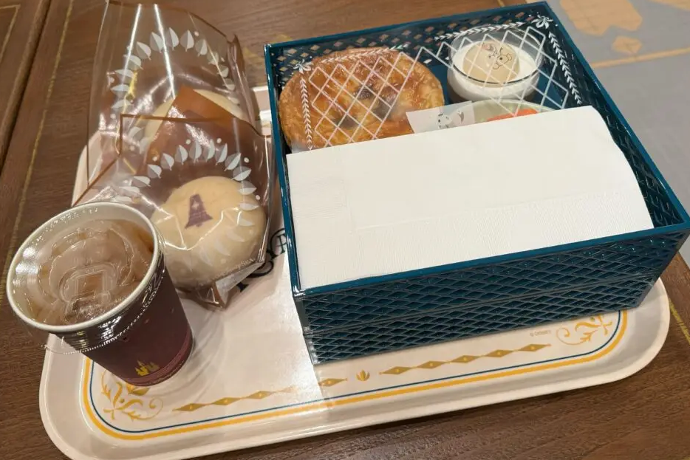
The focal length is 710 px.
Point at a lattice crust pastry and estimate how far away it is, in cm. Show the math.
Location: (354, 97)
Edge pixels: (279, 116), (436, 78)
Size in pixels = √((436 − 279)² + (116 − 78)²) = 162 px
Real size ≈ 10.7 cm
Depth = focal length × real size / size in pixels = 710 × 10.7 / 162 = 46.9 cm
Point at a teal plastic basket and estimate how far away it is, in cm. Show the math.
Location: (492, 276)
Edge pixels: (290, 270), (659, 173)
Size in pixels = √((659 − 290)² + (270 − 173)²) = 382 px
Real size ≈ 21.7 cm
Depth = focal length × real size / size in pixels = 710 × 21.7 / 382 = 40.3 cm
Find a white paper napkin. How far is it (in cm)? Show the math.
Location: (460, 195)
Edge pixels: (293, 220), (631, 173)
Size in pixels = √((631 − 293)² + (220 − 173)²) = 341 px
Real size ≈ 18.4 cm
Depth = focal length × real size / size in pixels = 710 × 18.4 / 341 = 38.3 cm
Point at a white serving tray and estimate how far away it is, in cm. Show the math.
Location: (318, 399)
Edge pixels: (40, 404), (664, 338)
Size in pixels = √((664 − 40)² + (404 − 338)²) = 627 px
Real size ≈ 37.4 cm
Depth = focal length × real size / size in pixels = 710 × 37.4 / 627 = 42.4 cm
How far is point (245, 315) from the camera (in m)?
0.457
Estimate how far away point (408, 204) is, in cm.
38.0
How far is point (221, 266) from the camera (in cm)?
45.3
